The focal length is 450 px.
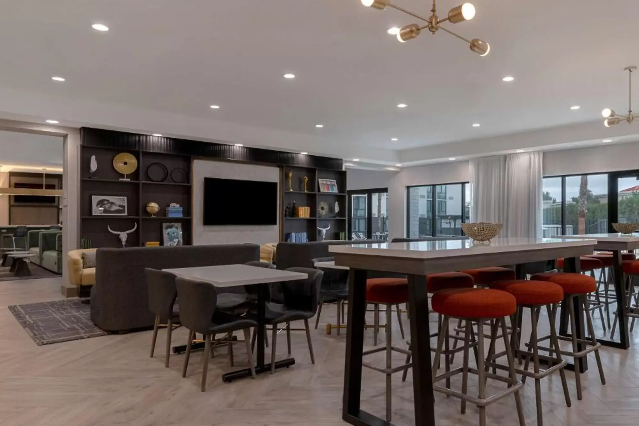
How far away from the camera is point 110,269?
4520 mm

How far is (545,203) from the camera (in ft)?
27.4

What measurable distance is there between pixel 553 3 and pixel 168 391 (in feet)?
12.7

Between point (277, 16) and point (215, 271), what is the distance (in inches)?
81.2

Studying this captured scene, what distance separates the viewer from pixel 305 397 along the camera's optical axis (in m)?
2.85

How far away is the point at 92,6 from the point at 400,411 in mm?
3655

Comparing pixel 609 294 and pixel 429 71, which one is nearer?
pixel 429 71

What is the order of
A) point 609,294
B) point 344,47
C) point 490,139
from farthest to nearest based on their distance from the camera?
point 490,139, point 609,294, point 344,47

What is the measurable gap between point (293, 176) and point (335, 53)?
15.6ft

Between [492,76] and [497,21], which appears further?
[492,76]

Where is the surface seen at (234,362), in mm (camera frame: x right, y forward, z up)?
(-671, 3668, -1210)

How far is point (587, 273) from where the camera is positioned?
4925 millimetres

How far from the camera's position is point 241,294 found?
4.49m

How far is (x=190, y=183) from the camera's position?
8.00 metres

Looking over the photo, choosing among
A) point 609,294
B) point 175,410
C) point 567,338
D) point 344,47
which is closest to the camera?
point 175,410

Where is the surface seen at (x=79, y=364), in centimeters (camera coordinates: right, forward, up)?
(-185, 369, -119)

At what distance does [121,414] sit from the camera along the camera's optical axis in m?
2.69

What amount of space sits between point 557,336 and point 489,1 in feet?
8.03

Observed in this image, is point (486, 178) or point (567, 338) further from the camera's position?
point (486, 178)

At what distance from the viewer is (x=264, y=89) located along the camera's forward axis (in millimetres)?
5839

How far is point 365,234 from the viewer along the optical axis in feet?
40.6

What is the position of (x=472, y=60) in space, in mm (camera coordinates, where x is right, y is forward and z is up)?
(1556, 4490, 1526)

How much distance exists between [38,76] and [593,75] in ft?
20.4
